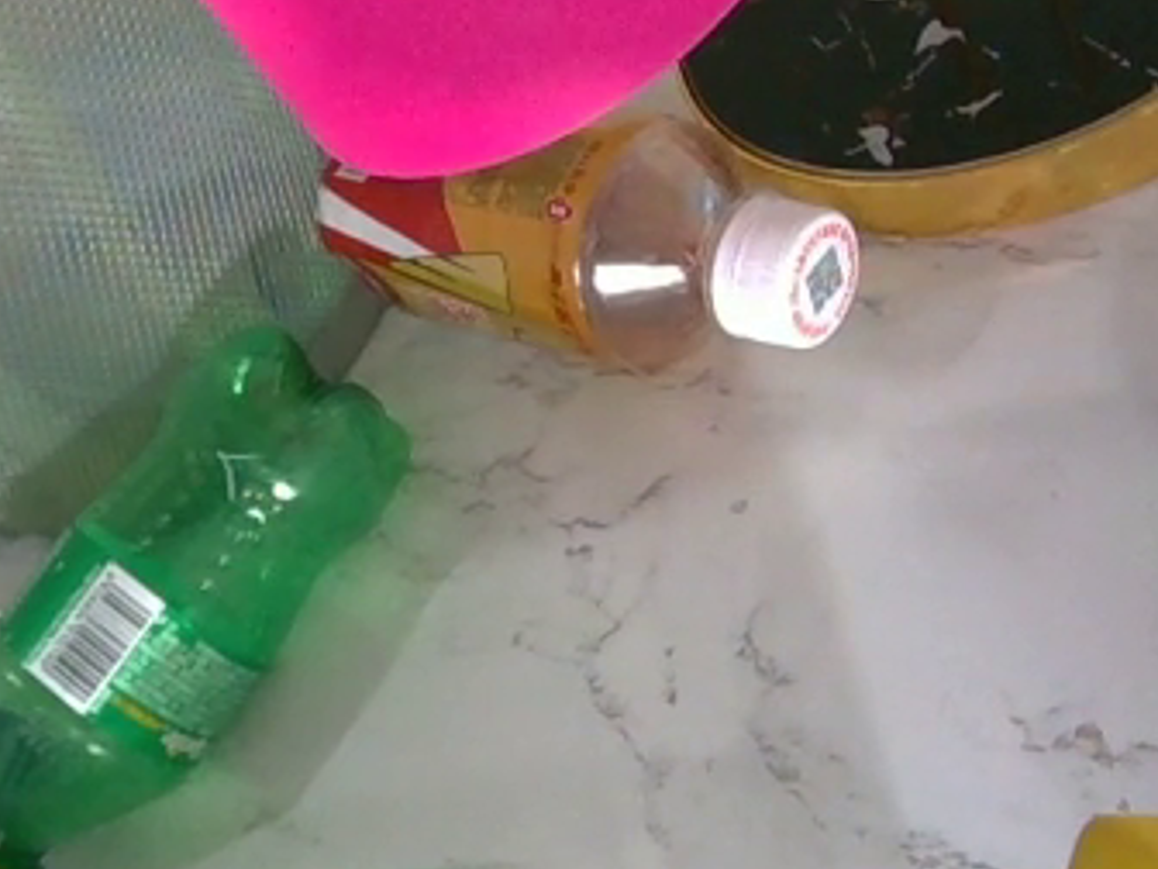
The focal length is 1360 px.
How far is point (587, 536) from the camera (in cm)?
31.5
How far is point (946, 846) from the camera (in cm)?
23.5
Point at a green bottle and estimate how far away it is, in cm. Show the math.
Location: (153, 625)
Edge pixels: (43, 573), (233, 716)
Size in pixels = √((233 − 43)² + (716 − 573)²) = 238 px
Physical size ≈ 5.7 cm
Depth = focal length × physical size / size in pixels = 1360 × 5.7 / 238 = 32.6 cm
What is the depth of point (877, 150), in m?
0.30
